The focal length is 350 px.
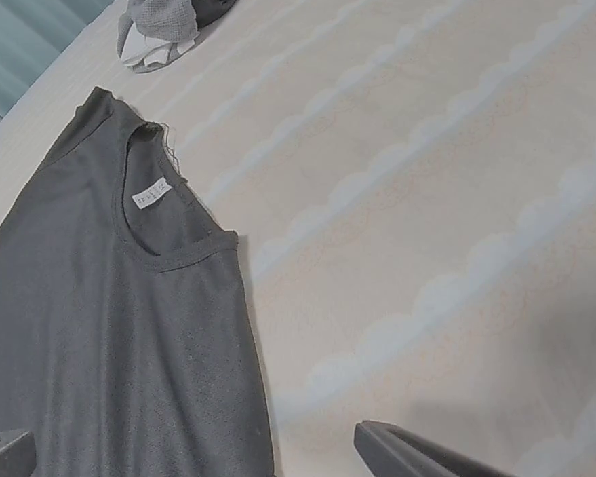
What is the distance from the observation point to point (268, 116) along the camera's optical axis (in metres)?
0.260

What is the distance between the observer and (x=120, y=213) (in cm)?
26.5

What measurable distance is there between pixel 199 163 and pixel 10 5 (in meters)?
1.509

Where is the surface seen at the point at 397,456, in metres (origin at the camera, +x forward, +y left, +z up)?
(0.078, -0.026, -0.051)

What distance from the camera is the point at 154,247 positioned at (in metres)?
0.233

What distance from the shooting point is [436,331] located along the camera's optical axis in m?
0.147

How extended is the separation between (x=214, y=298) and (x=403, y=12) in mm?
255

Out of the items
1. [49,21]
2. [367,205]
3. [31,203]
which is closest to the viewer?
[367,205]

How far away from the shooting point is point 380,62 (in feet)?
0.785

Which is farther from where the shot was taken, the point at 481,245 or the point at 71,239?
the point at 71,239

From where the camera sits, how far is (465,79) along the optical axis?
7.97 inches

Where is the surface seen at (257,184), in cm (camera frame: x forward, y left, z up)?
(23.0, 2.5, 3.5)

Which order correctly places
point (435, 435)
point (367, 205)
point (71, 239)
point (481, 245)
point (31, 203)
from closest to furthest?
1. point (435, 435)
2. point (481, 245)
3. point (367, 205)
4. point (71, 239)
5. point (31, 203)

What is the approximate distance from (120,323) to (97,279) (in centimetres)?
5.5

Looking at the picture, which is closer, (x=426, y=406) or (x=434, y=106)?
(x=426, y=406)

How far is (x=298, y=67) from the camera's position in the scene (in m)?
0.276

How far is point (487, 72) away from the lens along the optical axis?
19.9 cm

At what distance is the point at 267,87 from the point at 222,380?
0.741 feet

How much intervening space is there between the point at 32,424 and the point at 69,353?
6.6 centimetres

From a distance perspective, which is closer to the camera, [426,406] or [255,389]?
[426,406]

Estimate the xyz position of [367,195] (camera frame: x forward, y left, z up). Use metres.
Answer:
(0.193, -0.038, 0.022)

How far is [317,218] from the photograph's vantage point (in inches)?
7.84

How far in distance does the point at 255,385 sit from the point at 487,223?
5.11 inches
